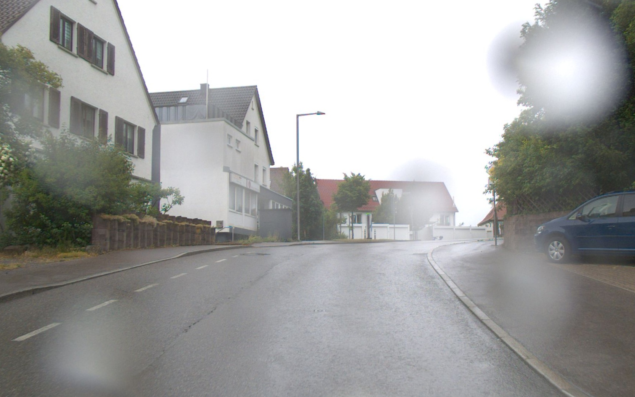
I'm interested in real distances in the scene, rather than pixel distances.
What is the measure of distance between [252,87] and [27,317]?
3971 cm

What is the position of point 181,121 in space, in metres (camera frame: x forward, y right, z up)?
(36.94, -8.07, 4.36)

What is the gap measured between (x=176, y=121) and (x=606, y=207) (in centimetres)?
2726

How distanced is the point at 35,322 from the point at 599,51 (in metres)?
13.4

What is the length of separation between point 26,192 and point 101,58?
1007cm

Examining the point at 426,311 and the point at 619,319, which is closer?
the point at 619,319

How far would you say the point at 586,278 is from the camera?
11.1 m

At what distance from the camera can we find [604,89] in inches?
572

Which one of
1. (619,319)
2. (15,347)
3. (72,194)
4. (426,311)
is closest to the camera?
(15,347)

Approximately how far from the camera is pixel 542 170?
57.7 feet

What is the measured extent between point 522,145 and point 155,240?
13.0m

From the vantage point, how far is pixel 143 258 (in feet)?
53.9

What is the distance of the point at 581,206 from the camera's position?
1430cm

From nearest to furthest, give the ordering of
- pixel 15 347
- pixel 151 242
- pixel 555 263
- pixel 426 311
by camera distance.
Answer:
pixel 15 347 < pixel 426 311 < pixel 555 263 < pixel 151 242

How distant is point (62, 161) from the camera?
1766 cm

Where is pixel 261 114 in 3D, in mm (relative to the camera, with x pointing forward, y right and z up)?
(47991, -4368, 6241)

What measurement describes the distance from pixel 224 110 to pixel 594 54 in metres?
32.9

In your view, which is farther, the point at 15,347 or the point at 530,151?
the point at 530,151

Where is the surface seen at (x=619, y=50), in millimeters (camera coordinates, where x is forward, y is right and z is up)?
(14405, 7188, 3373)

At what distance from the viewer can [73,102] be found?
903 inches

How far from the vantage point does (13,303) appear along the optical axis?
30.2 feet

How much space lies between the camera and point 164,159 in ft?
121

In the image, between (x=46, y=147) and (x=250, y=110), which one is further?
(x=250, y=110)
